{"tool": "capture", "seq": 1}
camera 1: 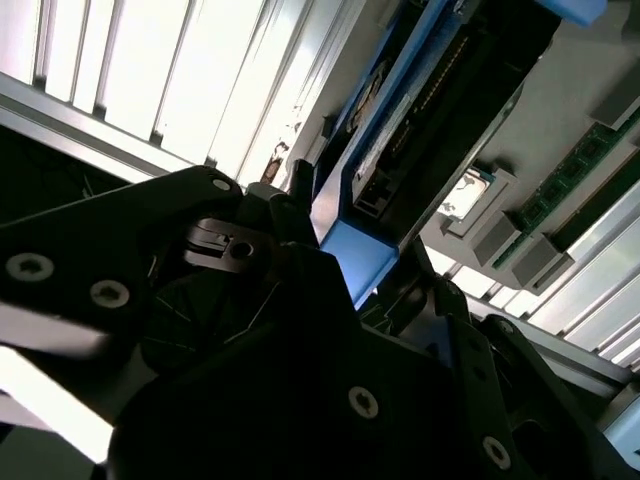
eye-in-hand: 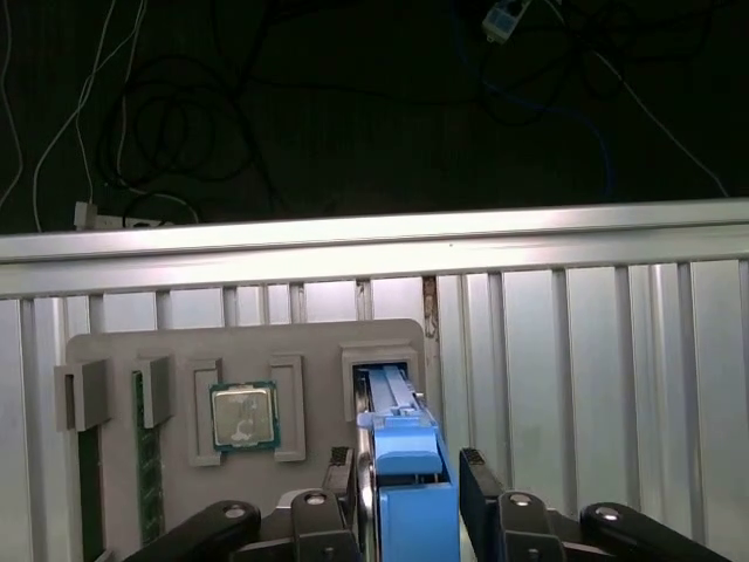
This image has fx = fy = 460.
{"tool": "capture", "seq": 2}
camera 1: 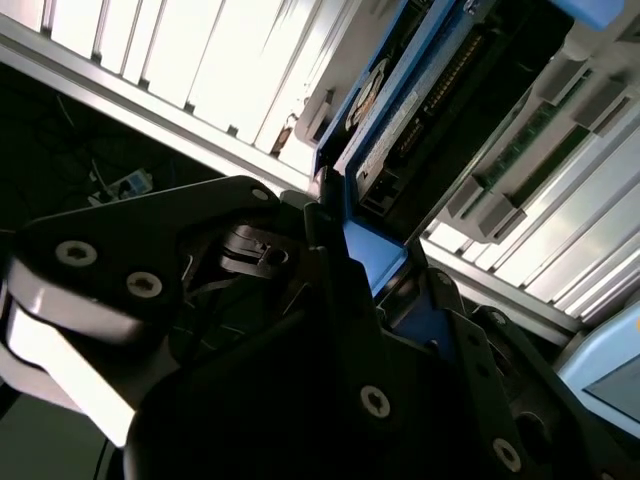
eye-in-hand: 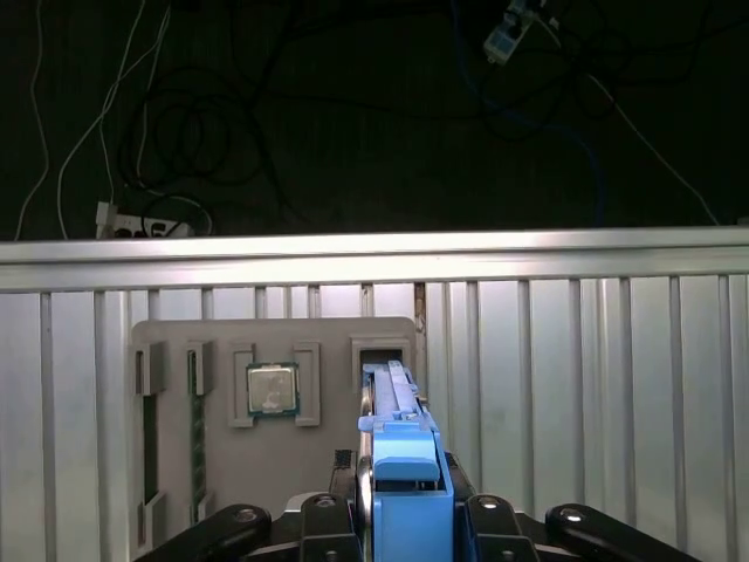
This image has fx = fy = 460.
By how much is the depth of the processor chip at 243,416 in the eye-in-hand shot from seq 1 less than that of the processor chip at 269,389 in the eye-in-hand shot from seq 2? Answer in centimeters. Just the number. 7.1
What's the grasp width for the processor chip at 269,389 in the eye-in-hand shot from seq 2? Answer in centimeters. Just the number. 3.5
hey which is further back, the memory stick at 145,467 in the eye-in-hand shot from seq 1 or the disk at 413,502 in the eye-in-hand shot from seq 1 memory stick
